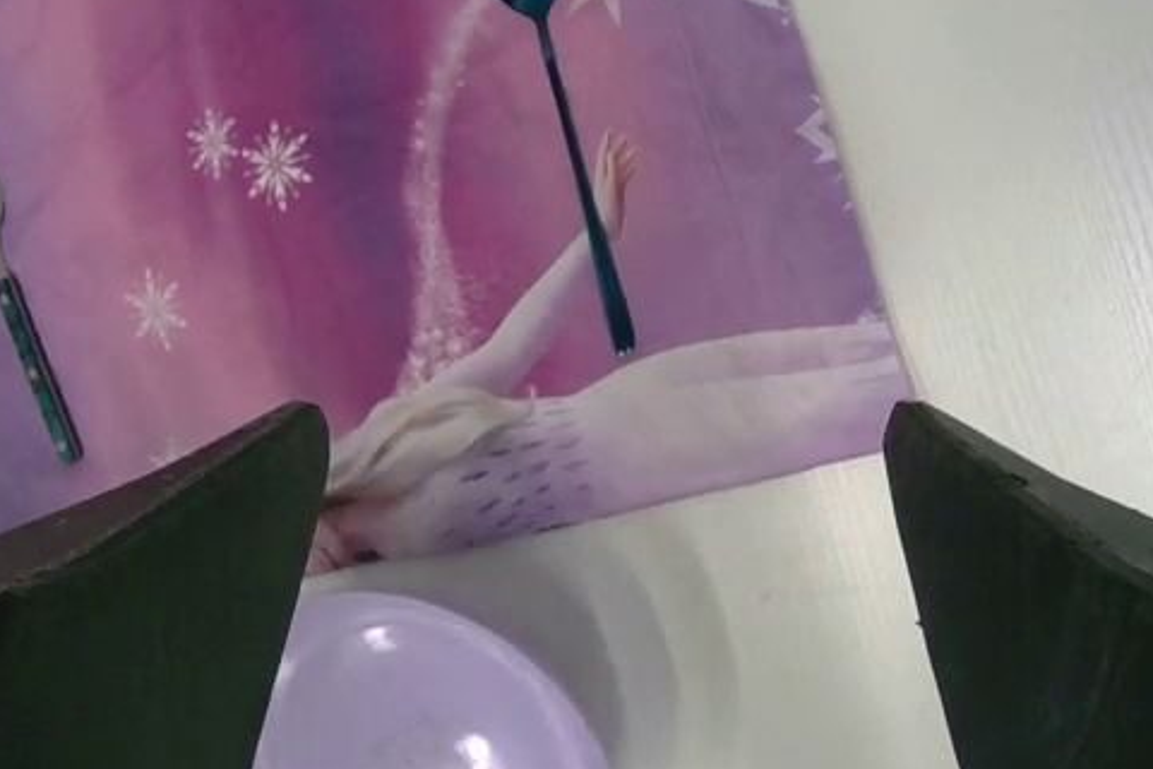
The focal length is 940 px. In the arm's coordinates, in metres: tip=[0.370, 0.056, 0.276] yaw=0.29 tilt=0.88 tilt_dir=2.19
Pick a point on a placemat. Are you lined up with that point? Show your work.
Placemat: at (339, 63)
Where the gripper would land if it went straight down: (834, 302)
Gap right in the picture ≈ -0.238 m
Gap up in the picture ≈ 0.110 m
Picture right, in the arm's axes = (cos(yaw), sin(yaw)) = (cos(0.29), sin(0.29)) = (0.958, 0.286)
Picture up, in the arm's axes = (-sin(yaw), cos(yaw)) = (-0.286, 0.958)
Move = gap right × picture right + gap up × picture up = -0.238 × (0.958, 0.286) + 0.110 × (-0.286, 0.958) = (-0.259, 0.037) m
Target = tip + move = (0.370, 0.056) + (-0.259, 0.037) = (0.111, 0.093) m
Length of the move = √((-0.259)² + 0.037²) = 0.262 m
Lined up (within 0.02 m)? 0.262 ≥ 0.02, so no
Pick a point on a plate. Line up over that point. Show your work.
Plate: at (423, 750)
Where the gripper would land if it went straight down: (834, 302)
Gap right in the picture ≈ -0.195 m
Gap up in the picture ≈ -0.229 m
Picture right, in the arm's axes = (cos(yaw), sin(yaw)) = (cos(0.29), sin(0.29)) = (0.958, 0.286)
Picture up, in the arm's axes = (-sin(yaw), cos(yaw)) = (-0.286, 0.958)
Move = gap right × picture right + gap up × picture up = -0.195 × (0.958, 0.286) + (-0.229) × (-0.286, 0.958) = (-0.121, -0.275) m
Target = tip + move = (0.370, 0.056) + (-0.121, -0.275) = (0.249, -0.219) m
Length of the move = √((-0.121)² + (-0.275)²) = 0.300 m
Lined up before the move (within 0.02 m)? 0.300 ≥ 0.02, so no
